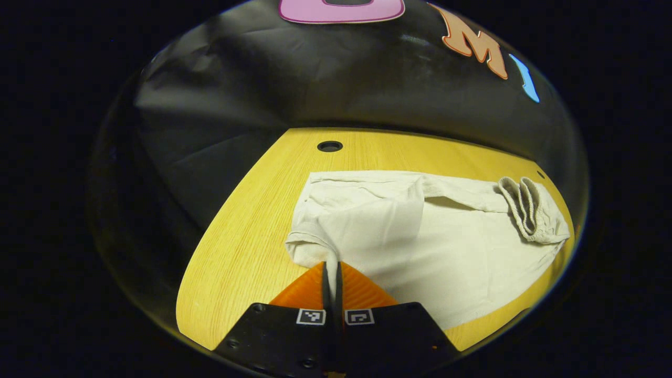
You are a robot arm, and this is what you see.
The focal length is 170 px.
What is the depth value of the trousers @ (431, 237)?
Options: 82 mm | 160 mm
160 mm
Give the 3D distance separating the point at (375, 125) and the trousers @ (431, 237).
Options: 381 mm | 1251 mm | 210 mm | 690 mm
381 mm
Identify whichever of the point at (262, 288) and the point at (384, 188) lies farther from the camera.
Options: the point at (384, 188) | the point at (262, 288)
the point at (384, 188)
Please tell me whether the point at (202, 155) or the yellow wooden tabletop @ (246, 231) is farther from the camera.
Options: the point at (202, 155) | the yellow wooden tabletop @ (246, 231)
the point at (202, 155)
How far away does the point at (378, 170) sit from the point where this was shot?
Options: 112 mm | 73 mm | 174 mm | 269 mm
269 mm
